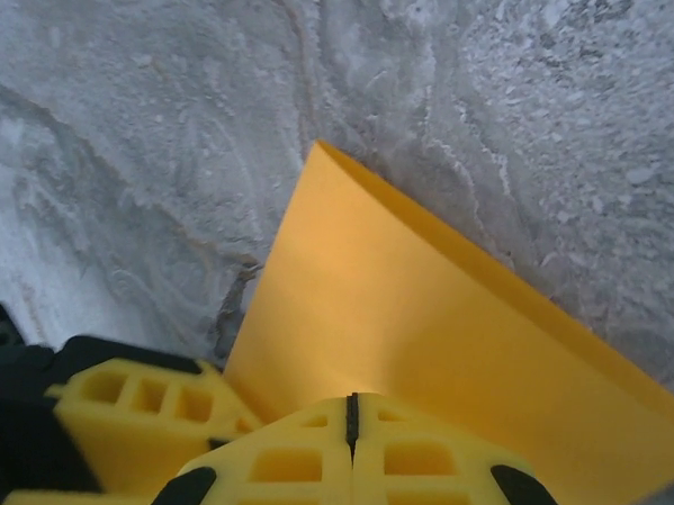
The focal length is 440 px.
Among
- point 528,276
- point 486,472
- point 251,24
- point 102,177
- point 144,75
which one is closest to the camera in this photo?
point 486,472

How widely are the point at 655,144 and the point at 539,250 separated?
2.6cm

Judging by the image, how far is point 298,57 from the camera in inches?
4.68

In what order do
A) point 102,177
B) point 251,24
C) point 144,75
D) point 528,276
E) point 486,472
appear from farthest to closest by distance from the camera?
point 102,177
point 144,75
point 251,24
point 528,276
point 486,472

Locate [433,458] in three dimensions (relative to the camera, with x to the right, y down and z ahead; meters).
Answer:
(0.016, 0.033, 0.070)

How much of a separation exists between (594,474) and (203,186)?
134mm

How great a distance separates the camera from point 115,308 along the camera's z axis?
0.662 ft

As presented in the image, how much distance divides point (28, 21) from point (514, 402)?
28.5 cm

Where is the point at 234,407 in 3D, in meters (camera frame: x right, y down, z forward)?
(-0.030, 0.046, 0.130)

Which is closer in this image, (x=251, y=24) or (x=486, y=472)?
(x=486, y=472)

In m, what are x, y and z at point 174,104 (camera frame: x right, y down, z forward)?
(-0.057, -0.053, 0.157)

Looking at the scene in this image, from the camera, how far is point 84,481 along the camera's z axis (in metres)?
0.128

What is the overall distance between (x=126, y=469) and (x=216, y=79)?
0.394 ft

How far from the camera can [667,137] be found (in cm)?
7.1

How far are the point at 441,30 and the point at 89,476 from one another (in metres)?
0.149

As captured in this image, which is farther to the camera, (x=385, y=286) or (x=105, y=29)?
(x=105, y=29)

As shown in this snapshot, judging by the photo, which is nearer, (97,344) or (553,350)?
(553,350)

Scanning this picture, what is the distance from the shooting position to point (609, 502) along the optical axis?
76 mm

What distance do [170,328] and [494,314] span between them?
5.23 inches

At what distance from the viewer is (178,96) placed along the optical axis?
155 millimetres

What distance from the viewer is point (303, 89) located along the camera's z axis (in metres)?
0.119

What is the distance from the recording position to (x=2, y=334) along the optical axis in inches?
5.46

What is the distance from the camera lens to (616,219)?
0.077 m
